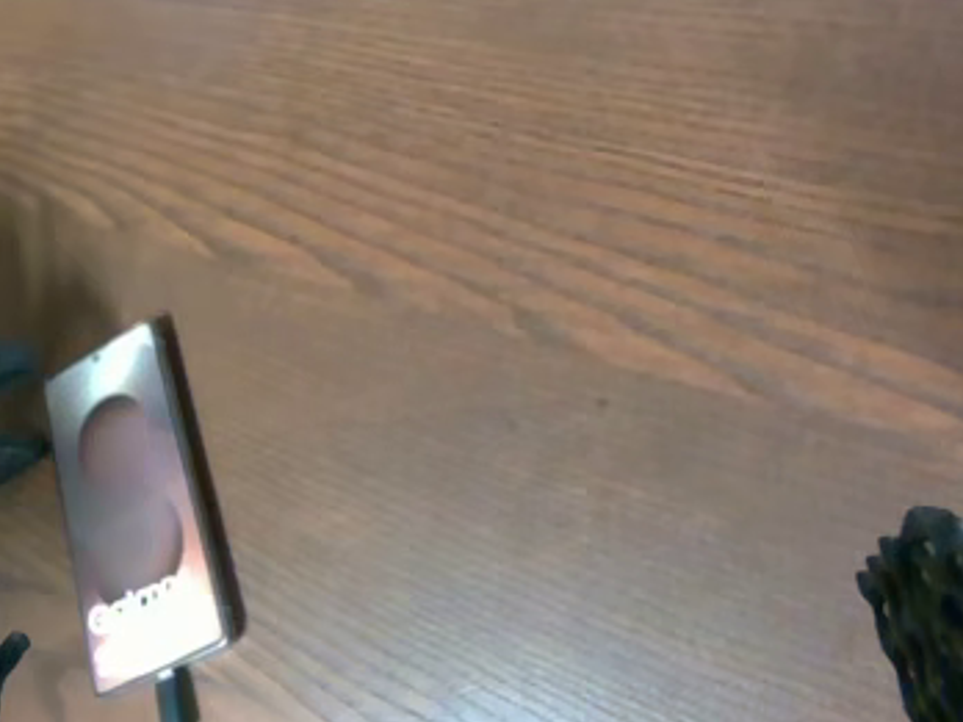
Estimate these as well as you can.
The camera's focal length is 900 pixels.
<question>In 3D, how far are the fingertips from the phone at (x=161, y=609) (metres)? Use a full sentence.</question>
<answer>The distance separating the phone from the fingertips is 0.338 m.</answer>
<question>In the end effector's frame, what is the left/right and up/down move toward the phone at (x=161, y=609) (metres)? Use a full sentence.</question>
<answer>The alignment correction needed for the phone at (x=161, y=609) in the gripper's own frame is 0.108 m to the left and 0.223 m down.</answer>
